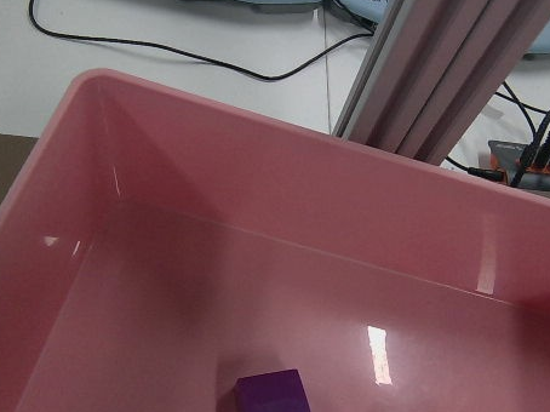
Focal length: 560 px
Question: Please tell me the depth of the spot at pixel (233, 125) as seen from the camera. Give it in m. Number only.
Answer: 0.270

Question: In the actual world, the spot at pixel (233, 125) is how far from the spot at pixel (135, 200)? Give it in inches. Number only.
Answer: 4.0

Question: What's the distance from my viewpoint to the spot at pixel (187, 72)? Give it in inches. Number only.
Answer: 21.3

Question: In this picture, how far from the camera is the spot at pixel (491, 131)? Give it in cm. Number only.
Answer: 56.8

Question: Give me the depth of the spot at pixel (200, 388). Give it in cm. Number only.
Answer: 29.7

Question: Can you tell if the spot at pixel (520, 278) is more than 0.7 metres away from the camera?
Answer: no

